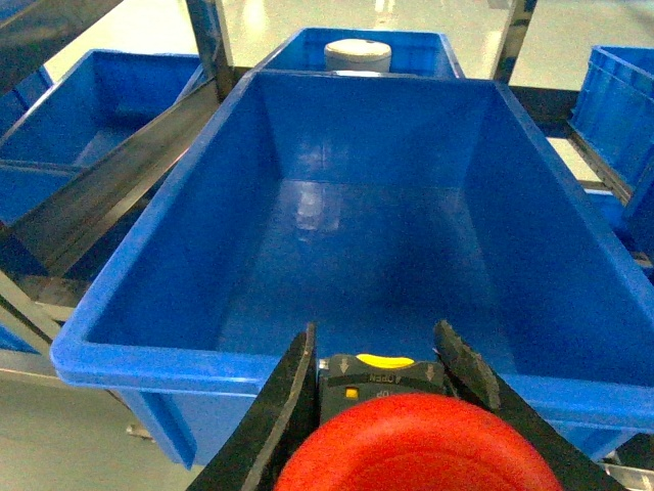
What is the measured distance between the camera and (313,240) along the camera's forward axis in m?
0.563

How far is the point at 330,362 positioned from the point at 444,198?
58.4cm

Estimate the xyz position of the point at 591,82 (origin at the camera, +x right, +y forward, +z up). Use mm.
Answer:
(534, 860, 366)

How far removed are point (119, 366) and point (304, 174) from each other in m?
0.503

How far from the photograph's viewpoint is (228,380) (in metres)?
0.201

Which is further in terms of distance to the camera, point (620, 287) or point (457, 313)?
point (457, 313)

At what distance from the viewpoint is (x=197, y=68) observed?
1118 millimetres

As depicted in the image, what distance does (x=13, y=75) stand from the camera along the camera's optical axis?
466 mm

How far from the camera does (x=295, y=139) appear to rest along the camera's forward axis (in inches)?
24.86

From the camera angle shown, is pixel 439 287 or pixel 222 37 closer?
pixel 439 287

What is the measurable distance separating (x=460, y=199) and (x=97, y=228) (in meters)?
0.542

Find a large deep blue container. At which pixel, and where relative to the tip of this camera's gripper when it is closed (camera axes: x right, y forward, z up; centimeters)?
(152, 359), offset (-10.3, 10.8, -3.1)

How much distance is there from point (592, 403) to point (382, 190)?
49.0 cm

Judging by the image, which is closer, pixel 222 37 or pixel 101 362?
pixel 101 362

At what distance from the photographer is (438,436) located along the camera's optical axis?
6.2 centimetres

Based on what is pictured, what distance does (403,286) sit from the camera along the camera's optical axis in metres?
0.503

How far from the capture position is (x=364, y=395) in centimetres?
8.3

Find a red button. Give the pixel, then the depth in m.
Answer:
[420, 446], 0.059 m

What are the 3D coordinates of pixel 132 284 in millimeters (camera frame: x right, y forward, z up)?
(-135, 267, -20)
